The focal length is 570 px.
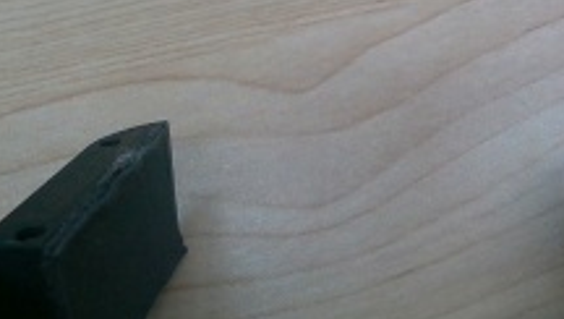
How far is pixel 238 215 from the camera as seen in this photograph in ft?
0.346

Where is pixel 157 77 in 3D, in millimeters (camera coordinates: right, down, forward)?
(-25, -17, 120)

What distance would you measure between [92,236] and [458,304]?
0.060m

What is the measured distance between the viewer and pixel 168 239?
0.297 feet

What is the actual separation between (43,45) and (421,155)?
8.3 cm

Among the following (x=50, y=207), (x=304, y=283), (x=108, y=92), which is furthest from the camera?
(x=108, y=92)

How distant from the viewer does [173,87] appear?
119mm

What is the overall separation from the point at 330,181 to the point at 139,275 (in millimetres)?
41

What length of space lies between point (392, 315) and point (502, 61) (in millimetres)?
57

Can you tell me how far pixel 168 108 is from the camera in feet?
0.382

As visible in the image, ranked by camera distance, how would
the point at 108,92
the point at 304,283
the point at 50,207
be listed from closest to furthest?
1. the point at 50,207
2. the point at 304,283
3. the point at 108,92

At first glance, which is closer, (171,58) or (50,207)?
(50,207)

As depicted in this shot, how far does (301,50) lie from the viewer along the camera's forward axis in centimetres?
11.9

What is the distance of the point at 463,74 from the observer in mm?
113

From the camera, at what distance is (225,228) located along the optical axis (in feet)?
0.343

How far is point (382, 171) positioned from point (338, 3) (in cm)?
4.1

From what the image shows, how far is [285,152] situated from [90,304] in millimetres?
50

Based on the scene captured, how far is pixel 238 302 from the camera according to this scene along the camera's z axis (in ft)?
0.325

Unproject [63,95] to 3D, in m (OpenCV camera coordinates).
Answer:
(-0.044, -0.013, 0.120)

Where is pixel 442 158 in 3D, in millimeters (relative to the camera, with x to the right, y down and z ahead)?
(31, 0, 106)

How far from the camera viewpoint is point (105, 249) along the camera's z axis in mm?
71

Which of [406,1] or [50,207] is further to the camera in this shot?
[406,1]

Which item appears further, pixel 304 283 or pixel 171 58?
pixel 171 58
